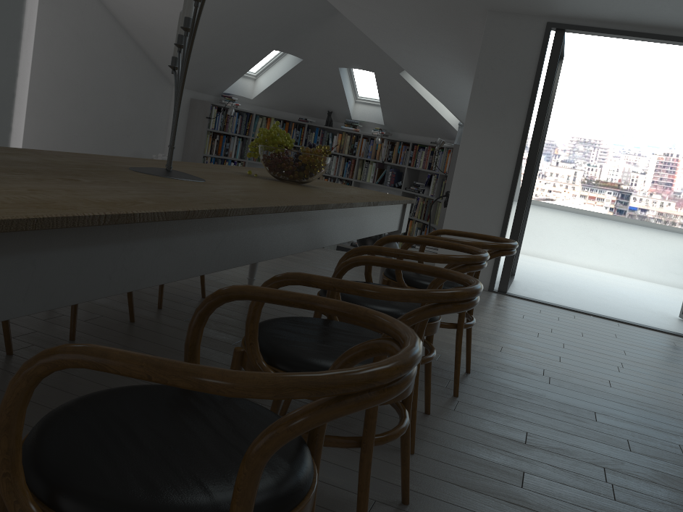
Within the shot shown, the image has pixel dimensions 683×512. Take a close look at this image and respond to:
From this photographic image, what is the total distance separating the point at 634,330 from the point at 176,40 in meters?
4.38

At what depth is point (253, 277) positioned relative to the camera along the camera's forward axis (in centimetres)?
410

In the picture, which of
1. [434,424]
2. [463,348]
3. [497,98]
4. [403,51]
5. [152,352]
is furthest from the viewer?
[403,51]

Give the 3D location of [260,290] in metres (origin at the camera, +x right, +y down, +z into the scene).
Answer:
(-0.16, 0.07, 1.26)

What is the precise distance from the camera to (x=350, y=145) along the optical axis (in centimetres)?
1063

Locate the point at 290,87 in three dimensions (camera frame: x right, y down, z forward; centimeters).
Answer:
(-82, -267, 1014)

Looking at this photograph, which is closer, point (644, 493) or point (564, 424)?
point (644, 493)

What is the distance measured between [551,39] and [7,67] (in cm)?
1892

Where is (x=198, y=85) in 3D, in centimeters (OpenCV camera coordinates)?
(-210, -250, 935)

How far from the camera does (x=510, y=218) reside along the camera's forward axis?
9.53 metres

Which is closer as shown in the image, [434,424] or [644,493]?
[644,493]

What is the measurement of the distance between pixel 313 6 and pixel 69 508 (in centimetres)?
809

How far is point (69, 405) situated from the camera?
3.60ft

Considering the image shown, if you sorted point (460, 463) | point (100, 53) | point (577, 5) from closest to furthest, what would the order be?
point (460, 463) < point (577, 5) < point (100, 53)

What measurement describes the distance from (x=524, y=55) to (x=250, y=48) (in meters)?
4.39

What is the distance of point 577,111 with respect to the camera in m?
21.2

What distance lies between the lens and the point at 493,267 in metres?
5.81

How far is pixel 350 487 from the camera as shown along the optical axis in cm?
197

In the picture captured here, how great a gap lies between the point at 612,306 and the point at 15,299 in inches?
240

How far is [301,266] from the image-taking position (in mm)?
5376

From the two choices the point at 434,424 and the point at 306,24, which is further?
the point at 306,24

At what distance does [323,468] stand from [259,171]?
76.8 inches

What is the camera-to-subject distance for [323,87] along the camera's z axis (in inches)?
398
